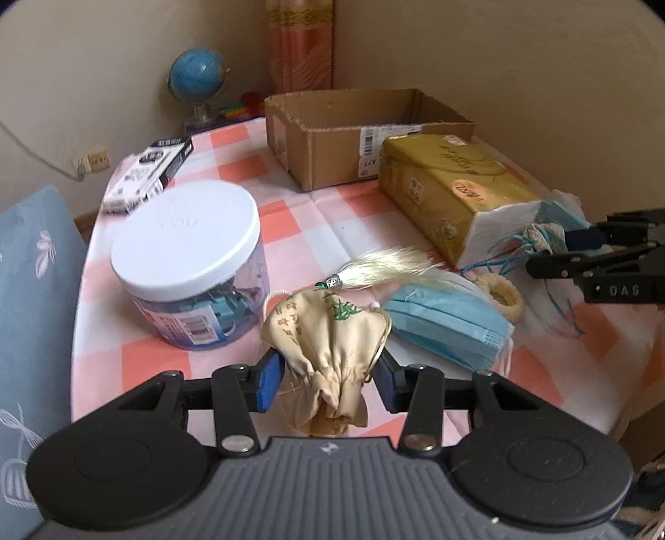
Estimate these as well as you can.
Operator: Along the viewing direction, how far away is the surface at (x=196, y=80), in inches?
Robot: I'd estimate 31 in.
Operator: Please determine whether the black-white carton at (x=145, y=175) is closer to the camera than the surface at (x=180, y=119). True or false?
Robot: True.
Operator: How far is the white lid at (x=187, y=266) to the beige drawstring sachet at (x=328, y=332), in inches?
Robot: Straight line: 3 in.
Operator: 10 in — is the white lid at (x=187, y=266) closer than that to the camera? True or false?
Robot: True.
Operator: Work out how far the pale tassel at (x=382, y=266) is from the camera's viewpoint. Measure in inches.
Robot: It's roughly 9 in from the lens.
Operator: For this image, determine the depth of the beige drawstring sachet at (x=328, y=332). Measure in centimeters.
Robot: I'd estimate 13 cm.
